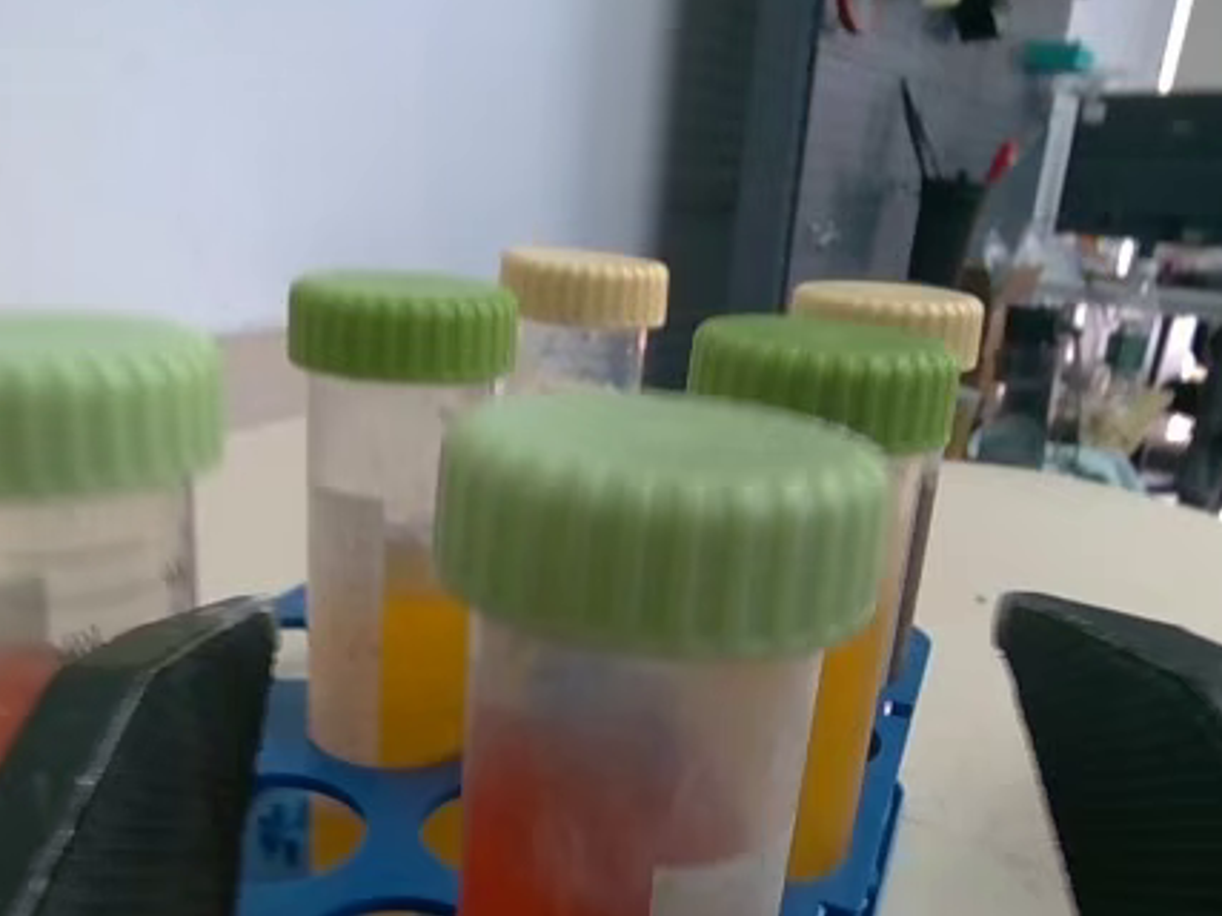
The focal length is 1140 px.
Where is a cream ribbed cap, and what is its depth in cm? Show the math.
Position in the image: (562, 287)
Edge pixels: (582, 327), (586, 253)
Size in the image = √((586 − 582)² + (327 − 253)²) = 74 px
Actual size ≈ 1.3 cm
Distance = focal length × actual size ÷ size in the image = 1140 × 1.3 ÷ 74 = 20.0 cm
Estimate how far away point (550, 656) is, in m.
0.079
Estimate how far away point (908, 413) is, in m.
0.136
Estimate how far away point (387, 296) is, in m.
0.152
